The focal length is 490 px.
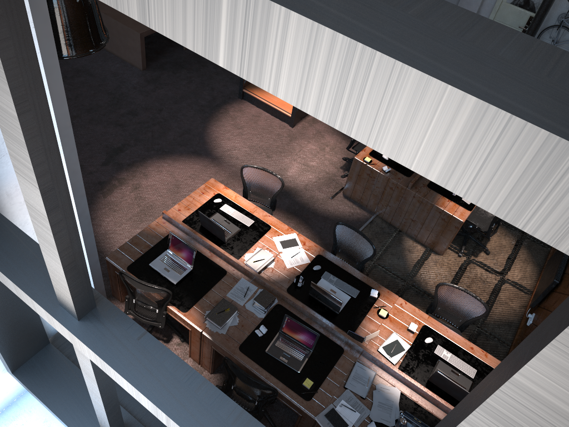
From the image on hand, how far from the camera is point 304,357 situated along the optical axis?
4812 mm

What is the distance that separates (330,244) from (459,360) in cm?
239

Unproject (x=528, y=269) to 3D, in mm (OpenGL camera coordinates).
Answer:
(3516, -806, -7110)

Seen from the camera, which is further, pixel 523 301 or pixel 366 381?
pixel 523 301

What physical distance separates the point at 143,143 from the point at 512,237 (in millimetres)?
5863

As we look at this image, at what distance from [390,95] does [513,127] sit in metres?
0.07

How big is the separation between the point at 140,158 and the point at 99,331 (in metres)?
6.75

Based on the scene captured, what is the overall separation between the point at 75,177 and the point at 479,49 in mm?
2135

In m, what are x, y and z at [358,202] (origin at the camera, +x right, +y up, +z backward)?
(1.12, 0.17, -7.49)

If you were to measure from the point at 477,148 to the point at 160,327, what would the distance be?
5.24m

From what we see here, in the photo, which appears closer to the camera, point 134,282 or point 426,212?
point 134,282

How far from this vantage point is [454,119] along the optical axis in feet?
0.87

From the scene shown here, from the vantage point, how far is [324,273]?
5539 mm

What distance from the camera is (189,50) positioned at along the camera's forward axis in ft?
31.9

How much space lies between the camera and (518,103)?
25cm

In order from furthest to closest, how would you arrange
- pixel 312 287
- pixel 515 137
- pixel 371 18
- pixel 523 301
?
pixel 523 301, pixel 312 287, pixel 371 18, pixel 515 137

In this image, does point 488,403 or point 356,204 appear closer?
point 488,403

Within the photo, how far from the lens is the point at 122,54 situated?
29.8 ft

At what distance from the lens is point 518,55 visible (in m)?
0.29

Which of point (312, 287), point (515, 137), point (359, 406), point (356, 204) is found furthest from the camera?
point (356, 204)

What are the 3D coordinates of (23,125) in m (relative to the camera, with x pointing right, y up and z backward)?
(-0.35, 0.12, -0.67)

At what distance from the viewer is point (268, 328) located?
16.3ft

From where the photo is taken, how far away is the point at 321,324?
5.08 meters
